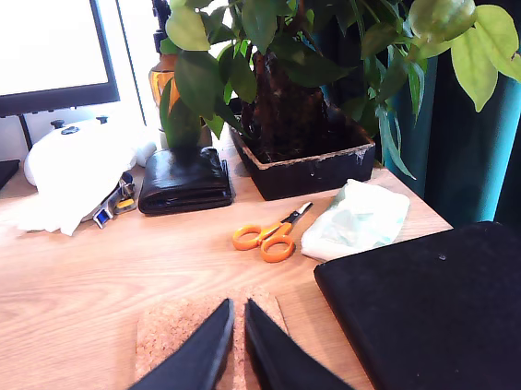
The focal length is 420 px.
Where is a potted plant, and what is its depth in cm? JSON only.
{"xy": [298, 147], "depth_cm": 48.3}
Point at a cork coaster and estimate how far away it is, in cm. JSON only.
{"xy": [165, 326], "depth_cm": 28.9}
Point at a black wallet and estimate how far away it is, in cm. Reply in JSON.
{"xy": [195, 183], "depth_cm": 42.3}
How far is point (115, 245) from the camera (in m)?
0.39
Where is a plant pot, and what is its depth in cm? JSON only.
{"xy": [286, 179], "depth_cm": 41.3}
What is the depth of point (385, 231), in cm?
33.0
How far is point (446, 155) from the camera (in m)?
0.57
